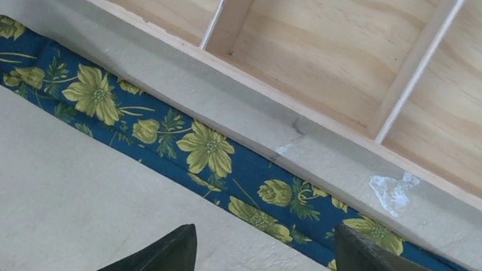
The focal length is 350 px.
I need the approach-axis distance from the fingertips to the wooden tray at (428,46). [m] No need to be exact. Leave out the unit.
0.08

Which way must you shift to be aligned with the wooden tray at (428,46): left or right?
right

